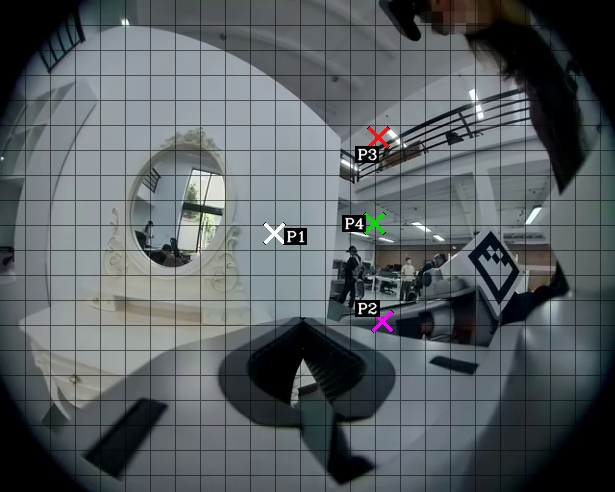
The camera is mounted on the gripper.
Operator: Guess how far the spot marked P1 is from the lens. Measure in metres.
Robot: 0.74 m
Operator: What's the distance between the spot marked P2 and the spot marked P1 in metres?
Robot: 0.69 m
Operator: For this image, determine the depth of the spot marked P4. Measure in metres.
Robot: 4.62 m
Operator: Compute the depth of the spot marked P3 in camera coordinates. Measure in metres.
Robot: 3.83 m
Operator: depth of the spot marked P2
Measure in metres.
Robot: 0.11 m
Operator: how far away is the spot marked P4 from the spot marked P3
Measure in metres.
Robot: 2.92 m
